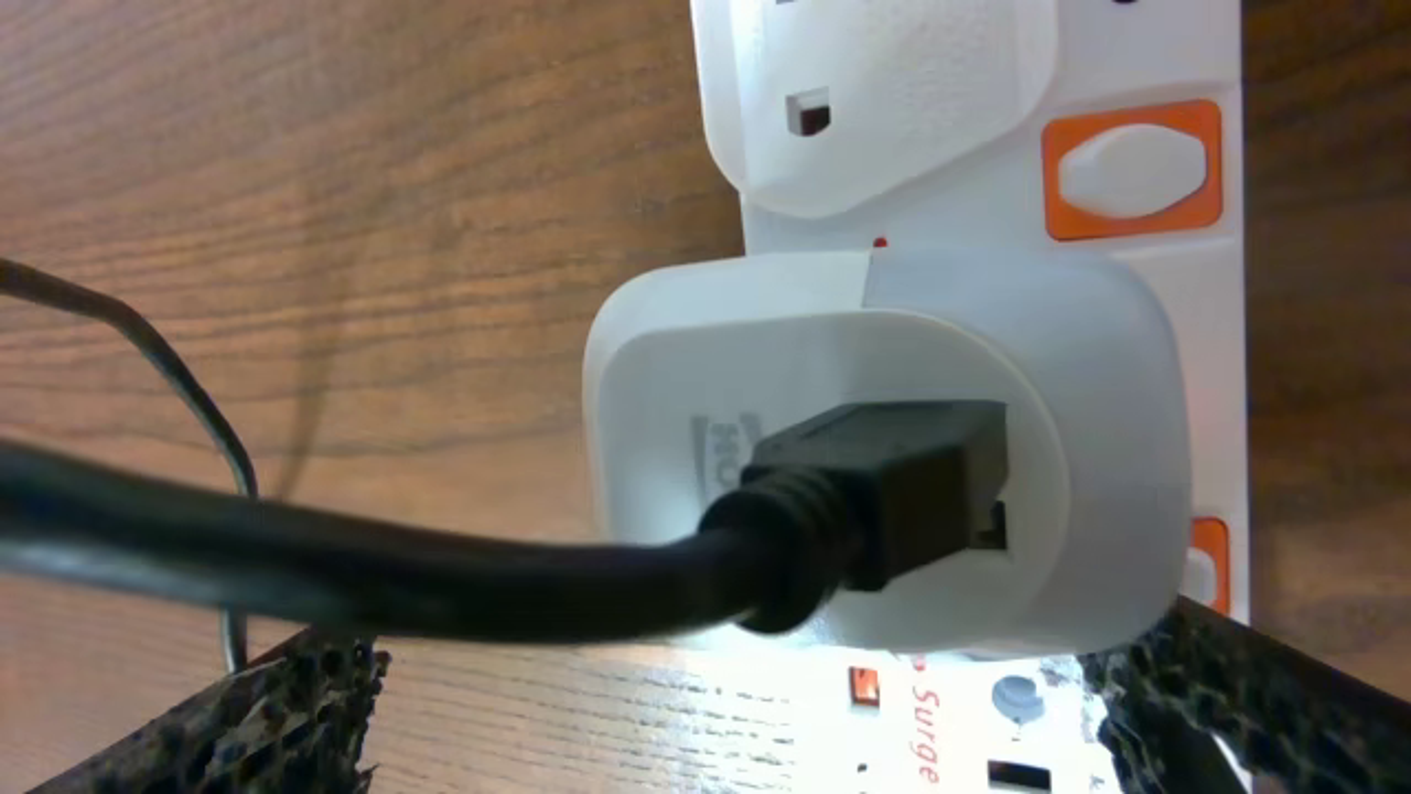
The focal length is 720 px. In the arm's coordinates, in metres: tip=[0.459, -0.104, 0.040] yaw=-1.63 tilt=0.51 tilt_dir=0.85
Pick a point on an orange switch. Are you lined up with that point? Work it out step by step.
Orange switch: pixel (1129, 170)
Where the gripper would land: (804, 542)
Offset right in the image ~ 0.048 m
Offset up in the image ~ 0.064 m
Image right, in the arm's axes = (cos(yaw), sin(yaw)) = (cos(-1.63), sin(-1.63)) = (-0.059, -0.998)
Image up, in the arm's axes = (-sin(yaw), cos(yaw)) = (0.998, -0.059)
Move = offset right * image right + offset up * image up = 0.048 * (-0.059, -0.998) + 0.064 * (0.998, -0.059) = (0.061, -0.052) m
Target = tip + move = (0.459, -0.104) + (0.061, -0.052) = (0.520, -0.156) m
Length of the move = sqrt(0.061**2 + (-0.052)**2) = 0.080 m
Lined up (within 0.02 m)? 0.080 >= 0.02, so no
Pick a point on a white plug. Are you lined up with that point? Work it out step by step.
White plug: pixel (1103, 420)
Where the gripper would land: (804, 542)
Offset right in the image ~ 0.044 m
Offset up in the image ~ 0.036 m
Image right, in the arm's axes = (cos(yaw), sin(yaw)) = (cos(-1.63), sin(-1.63)) = (-0.059, -0.998)
Image up, in the arm's axes = (-sin(yaw), cos(yaw)) = (0.998, -0.059)
Move = offset right * image right + offset up * image up = 0.044 * (-0.059, -0.998) + 0.036 * (0.998, -0.059) = (0.033, -0.046) m
Target = tip + move = (0.459, -0.104) + (0.033, -0.046) = (0.492, -0.150) m
Length of the move = sqrt(0.033**2 + (-0.046)**2) = 0.057 m
Lined up (within 0.02 m)? 0.057 >= 0.02, so no
